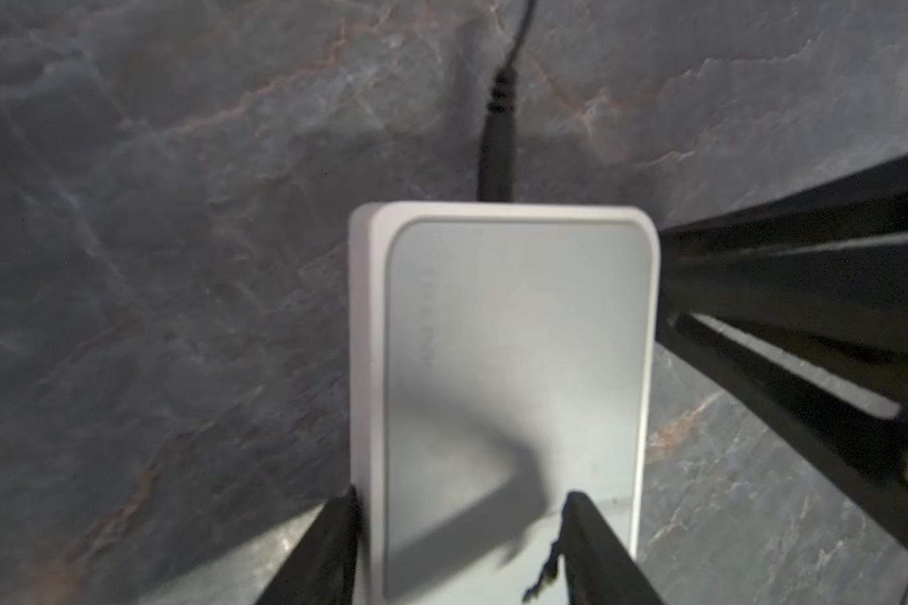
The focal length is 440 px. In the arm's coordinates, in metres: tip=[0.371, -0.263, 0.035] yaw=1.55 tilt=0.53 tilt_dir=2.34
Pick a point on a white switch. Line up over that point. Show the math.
White switch: at (515, 327)
Spot straight below the gripper: (446, 526)
Error right in the image ≈ 0.014 m
Error up in the image ≈ 0.040 m
Image right, in the arm's axes = (cos(yaw), sin(yaw)) = (cos(1.55), sin(1.55)) = (0.021, 1.000)
Image up, in the arm's axes = (-sin(yaw), cos(yaw)) = (-1.000, 0.021)
Move = error right × image right + error up × image up = 0.014 × (0.021, 1.000) + 0.040 × (-1.000, 0.021) = (-0.040, 0.015) m
Goal = tip + move = (0.371, -0.263) + (-0.040, 0.015) = (0.331, -0.248) m
Distance to move = √((-0.040)² + 0.015²) = 0.043 m
Lined up to begin with (within 0.02 m)? 0.043 ≥ 0.02, so no
